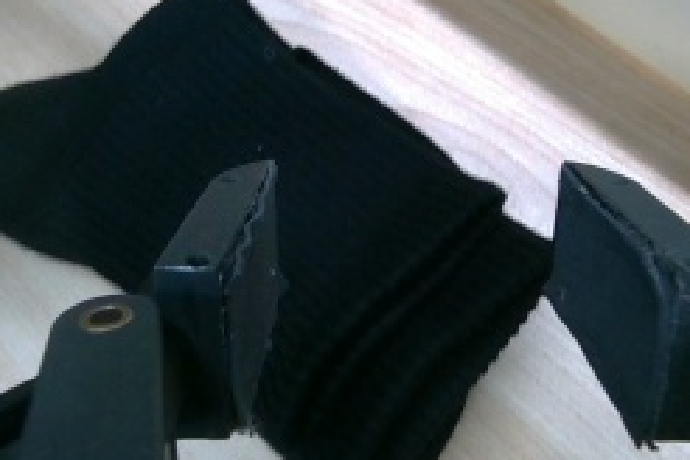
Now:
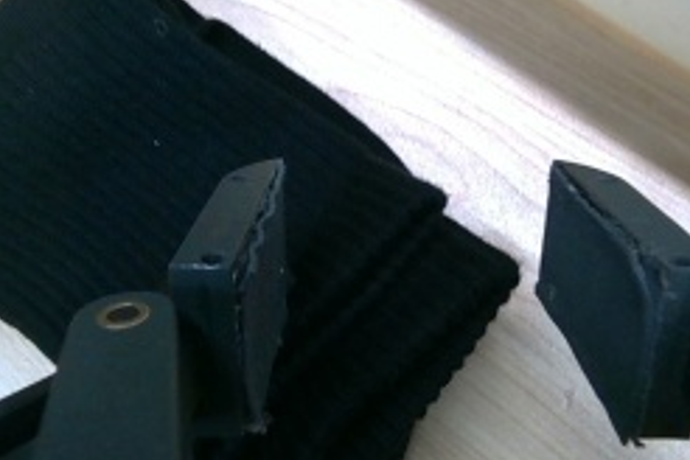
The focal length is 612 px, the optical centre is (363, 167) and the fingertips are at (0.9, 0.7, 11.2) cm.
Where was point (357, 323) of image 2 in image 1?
[422, 304]
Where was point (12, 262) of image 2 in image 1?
[142, 242]
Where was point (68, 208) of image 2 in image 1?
[185, 199]
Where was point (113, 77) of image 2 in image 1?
[228, 92]
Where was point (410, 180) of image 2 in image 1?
[471, 187]
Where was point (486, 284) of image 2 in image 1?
[527, 278]
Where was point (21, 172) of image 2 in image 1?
[148, 168]
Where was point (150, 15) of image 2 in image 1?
[260, 43]
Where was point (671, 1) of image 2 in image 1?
out of view
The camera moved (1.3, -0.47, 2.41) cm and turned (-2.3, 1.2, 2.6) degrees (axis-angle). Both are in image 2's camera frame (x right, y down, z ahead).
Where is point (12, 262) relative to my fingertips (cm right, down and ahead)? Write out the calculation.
In image 1: (142, 242)
Lens distortion: small
Without the rotation = (142, 242) rotated by (2.3, -1.2, -2.6) degrees = (132, 228)
Shift in x = 132 - 12 = 120 px
Pixels from centre = 132 - 363 = -231 px
Depth = (focal length × move right - pixels from centre × move ahead) / shift = (612 × 1.3 - (-231) × 2.41) / 120 = (795.6 - (-556.71)) / 120 = 1352.31 / 120 = 11.3 cm
Right of the camera = (x - centre x) × depth / focal length = (12 - 363) × 11.3 / 612 = -6.5 cm
Down from the camera = (y - centre y) × depth / focal length = (262 - 167) × 11.3 / 612 = 1.8 cm
From the fingertips = (right, down, depth) - fingertips = (-6.5, 1.8, 11.3) - (0.9, 0.7, 11.2) = (-7.4, 1.1, 0.1) cm
Between the fingers? no
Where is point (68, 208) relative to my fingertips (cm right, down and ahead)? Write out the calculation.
In image 1: (185, 199)
Lens distortion: small
Without the rotation = (185, 199) rotated by (2.3, -1.2, -2.6) degrees = (172, 183)
Shift in x = 172 - 68 = 104 px
Pixels from centre = 172 - 363 = -191 px
Depth = (focal length × move right - pixels from centre × move ahead) / shift = (612 × 1.3 - (-191) × 2.41) / 104 = (795.6 - (-460.31)) / 104 = 1255.91 / 104 = 12.1 cm
Right of the camera = (x - centre x) × depth / focal length = (68 - 363) × 12.1 / 612 = -5.8 cm
Down from the camera = (y - centre y) × depth / focal length = (208 - 167) × 12.1 / 612 = 0.8 cm
From the fingertips = (right, down, depth) - fingertips = (-5.8, 0.8, 12.1) - (0.9, 0.7, 11.2) = (-6.7, 0.1, 0.9) cm
Between the fingers? no
